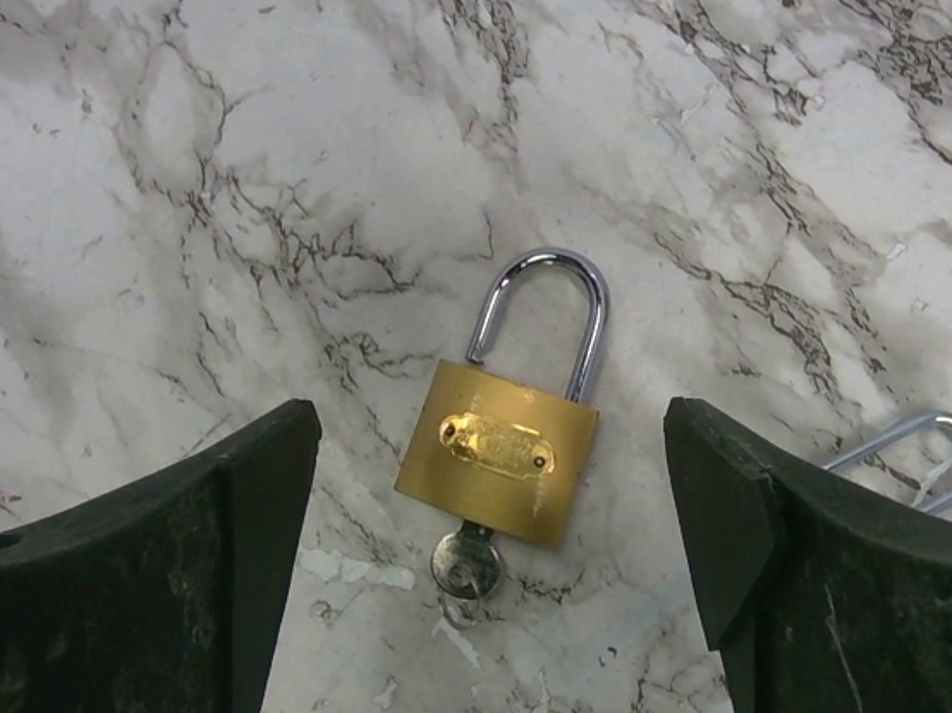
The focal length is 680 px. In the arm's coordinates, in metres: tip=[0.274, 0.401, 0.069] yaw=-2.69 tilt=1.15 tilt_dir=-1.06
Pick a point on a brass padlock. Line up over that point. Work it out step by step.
Brass padlock: at (497, 445)
Going straight down, the gripper lands at: (512, 428)
Gap right in the picture ~ -0.004 m
Gap up in the picture ~ -0.004 m
Picture right, in the arm's axes = (cos(yaw), sin(yaw)) = (cos(-2.69), sin(-2.69)) = (-0.900, -0.436)
Picture up, in the arm's axes = (-sin(yaw), cos(yaw)) = (0.436, -0.900)
Move = gap right * picture right + gap up * picture up = -0.004 * (-0.900, -0.436) + (-0.004) * (0.436, -0.900) = (0.002, 0.005) m
New position = tip + move = (0.274, 0.401) + (0.002, 0.005) = (0.276, 0.406) m
Length of the move = sqrt(0.002**2 + 0.005**2) = 0.005 m
Lined up to begin with (within 0.02 m)? 0.005 < 0.02, so yes
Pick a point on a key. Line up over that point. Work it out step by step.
Key: at (463, 566)
Going straight down, the gripper lands at: (512, 428)
Gap right in the picture ~ -0.016 m
Gap up in the picture ~ -0.036 m
Picture right, in the arm's axes = (cos(yaw), sin(yaw)) = (cos(-2.69), sin(-2.69)) = (-0.900, -0.436)
Picture up, in the arm's axes = (-sin(yaw), cos(yaw)) = (0.436, -0.900)
Move = gap right * picture right + gap up * picture up = -0.016 * (-0.900, -0.436) + (-0.036) * (0.436, -0.900) = (-0.001, 0.039) m
New position = tip + move = (0.274, 0.401) + (-0.001, 0.039) = (0.273, 0.440) m
Length of the move = sqrt((-0.001)**2 + 0.039**2) = 0.039 m
Lined up to begin with (within 0.02 m)? 0.039 >= 0.02, so no
